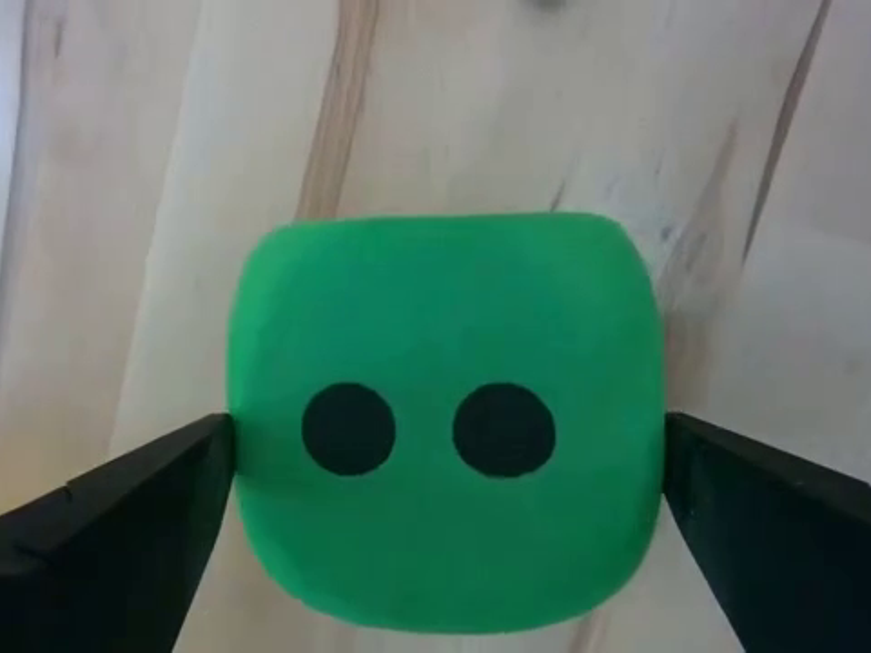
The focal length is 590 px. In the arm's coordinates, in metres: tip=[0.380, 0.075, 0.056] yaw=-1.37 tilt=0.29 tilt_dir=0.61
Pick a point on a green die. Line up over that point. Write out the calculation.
Green die: at (447, 421)
Spot straight below the gripper: (447, 434)
Gap right in the image ≈ 0.000 m
Gap up in the image ≈ 0.004 m
Image right, in the arm's axes = (cos(yaw), sin(yaw)) = (cos(-1.37), sin(-1.37)) = (0.199, -0.980)
Image up, in the arm's axes = (-sin(yaw), cos(yaw)) = (0.980, 0.199)
Move = gap right · image right + gap up · image up = 0.000 · (0.199, -0.980) + 0.004 · (0.980, 0.199) = (0.004, 0.001) m
Target = tip + move = (0.380, 0.075) + (0.004, 0.001) = (0.384, 0.076) m
Length of the move = √(0.004² + 0.001²) = 0.004 m
Lined up to begin with (within 0.02 m)? 0.004 < 0.02, so yes
